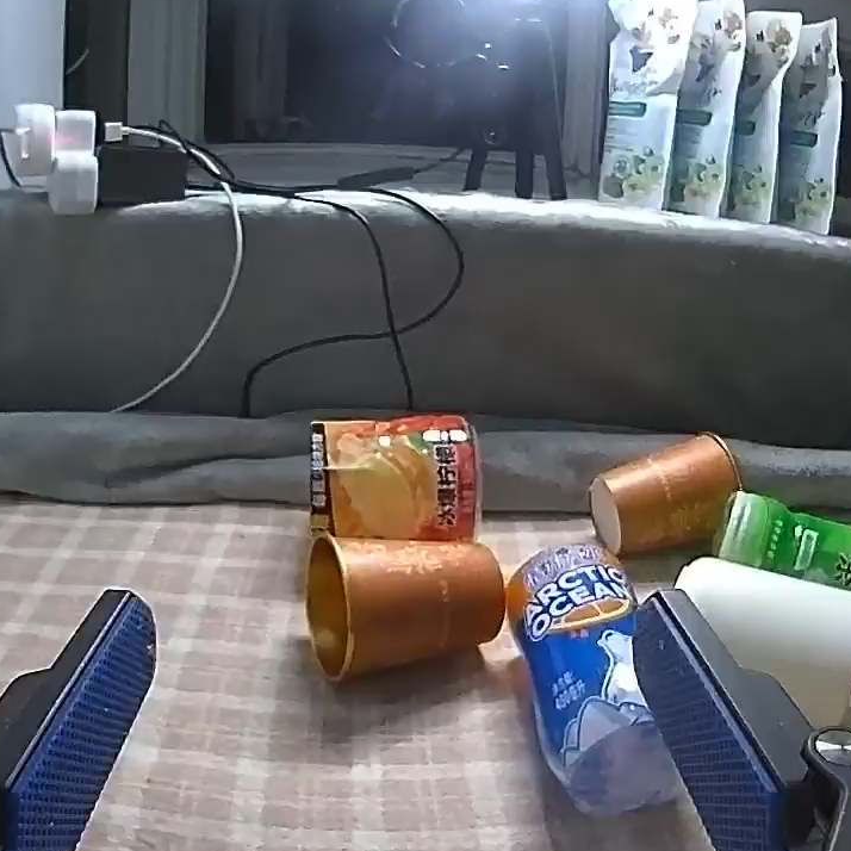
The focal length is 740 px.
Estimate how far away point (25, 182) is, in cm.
44.5
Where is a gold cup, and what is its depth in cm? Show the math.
Pixel: (385, 602)
Opposite edges: (405, 542), (405, 664)
Apparent size = 664 - 542 = 122 px
True size ≈ 5.6 cm
Distance = focal length × true size / apparent size = 740 × 5.6 / 122 = 34.0 cm
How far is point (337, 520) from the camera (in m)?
0.393
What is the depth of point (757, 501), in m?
0.372
